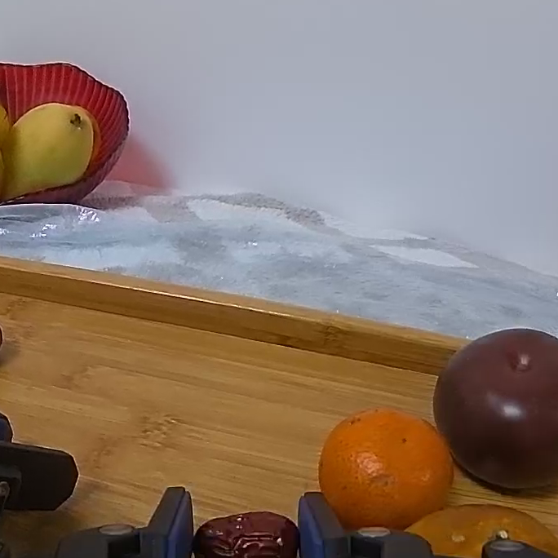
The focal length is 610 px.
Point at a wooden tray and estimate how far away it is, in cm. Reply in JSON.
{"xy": [218, 396], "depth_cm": 24.0}
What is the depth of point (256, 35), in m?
0.53
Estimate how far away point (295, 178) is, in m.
0.58
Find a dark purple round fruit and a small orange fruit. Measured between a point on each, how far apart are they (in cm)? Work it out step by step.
Dark purple round fruit: at (517, 400), depth ≈ 18.7 cm
Small orange fruit: at (385, 462), depth ≈ 16.7 cm
Offset across the image ≈ 5.3 cm
Depth offset = 18.7 − 16.7 = 2.0 cm
Straight-line distance = √(offset across the image² + depth offset²) = √(5.3² + 2.0²) = 5.7 cm
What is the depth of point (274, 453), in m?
0.21
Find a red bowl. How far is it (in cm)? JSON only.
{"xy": [18, 87], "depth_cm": 54.4}
